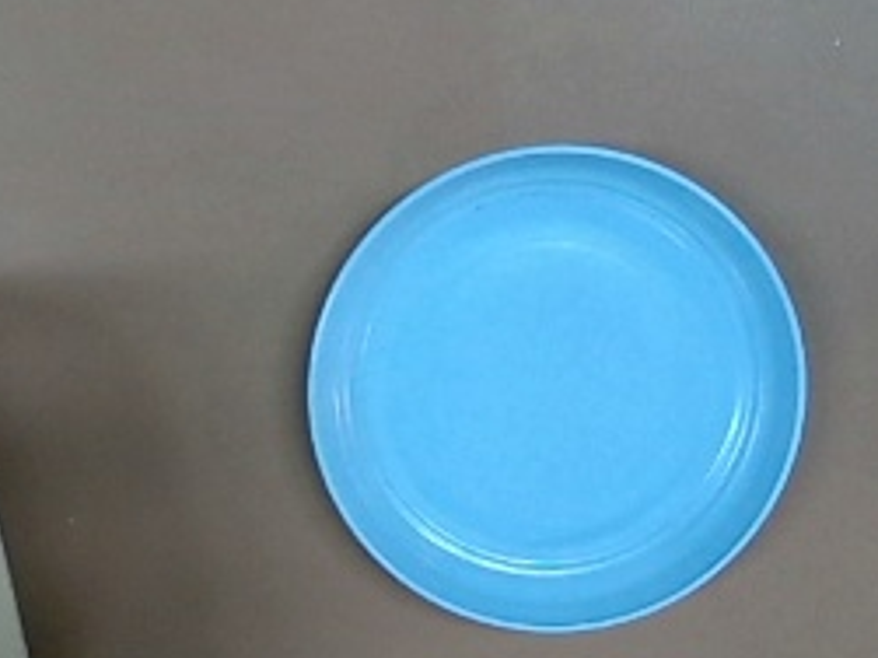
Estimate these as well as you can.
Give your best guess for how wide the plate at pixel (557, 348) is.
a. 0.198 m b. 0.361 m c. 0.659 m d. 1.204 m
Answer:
a
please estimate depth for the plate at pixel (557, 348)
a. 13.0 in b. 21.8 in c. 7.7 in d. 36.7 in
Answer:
b
